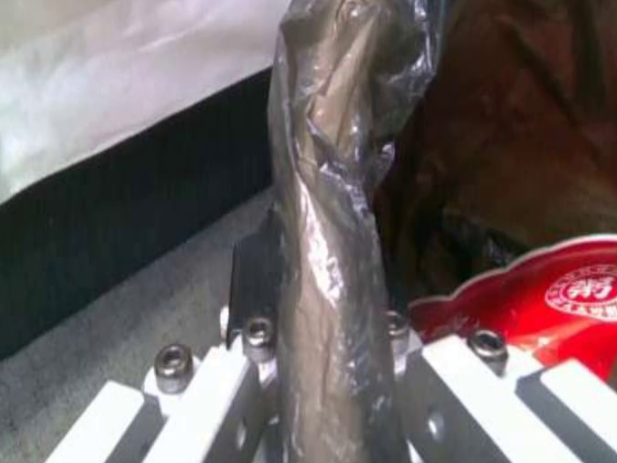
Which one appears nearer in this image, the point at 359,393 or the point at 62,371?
the point at 359,393

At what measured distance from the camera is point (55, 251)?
189 mm

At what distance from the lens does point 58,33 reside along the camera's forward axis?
0.114 metres

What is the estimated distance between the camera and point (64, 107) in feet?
0.409

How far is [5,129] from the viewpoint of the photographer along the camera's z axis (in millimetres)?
116

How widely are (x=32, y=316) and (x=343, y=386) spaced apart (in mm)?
175

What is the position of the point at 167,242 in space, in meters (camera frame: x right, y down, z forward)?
(-0.078, 0.004, 0.237)

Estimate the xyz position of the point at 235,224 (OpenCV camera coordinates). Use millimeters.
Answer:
(-45, -3, 269)

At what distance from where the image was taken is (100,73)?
127 mm

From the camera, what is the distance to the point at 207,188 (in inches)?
9.43

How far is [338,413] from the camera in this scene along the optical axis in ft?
0.286

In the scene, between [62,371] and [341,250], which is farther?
[62,371]

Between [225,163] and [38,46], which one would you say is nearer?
[38,46]

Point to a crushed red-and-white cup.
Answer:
[580,303]

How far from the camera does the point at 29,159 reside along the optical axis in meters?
0.126

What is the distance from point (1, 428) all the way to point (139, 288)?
7.9 centimetres

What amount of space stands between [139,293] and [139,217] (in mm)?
35

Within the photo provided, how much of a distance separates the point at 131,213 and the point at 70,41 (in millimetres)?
100
